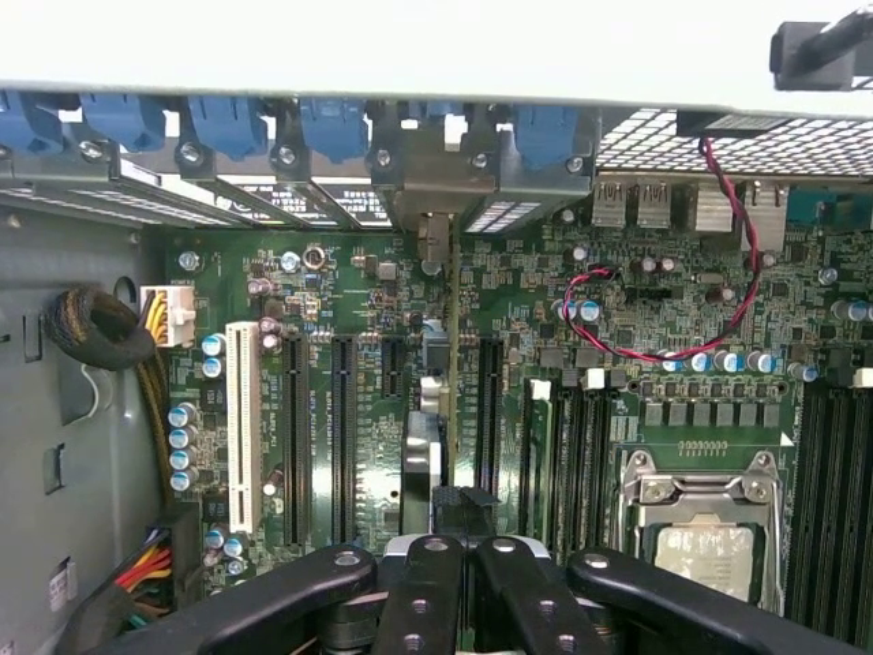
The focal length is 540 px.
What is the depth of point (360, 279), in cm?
22.4
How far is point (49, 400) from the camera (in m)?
0.165
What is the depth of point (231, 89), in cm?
7.2
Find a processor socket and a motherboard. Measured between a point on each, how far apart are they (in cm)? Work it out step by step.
Processor socket: pixel (704, 526), depth ≈ 23.2 cm
Motherboard: pixel (334, 341), depth ≈ 22.2 cm
Offset in the image plane ≈ 17.8 cm
Depth offset = 23.2 − 22.2 = 1.0 cm
Total distance = √(offset in the image plane² + depth offset²) = √(17.8² + 1.0²) = 17.8 cm
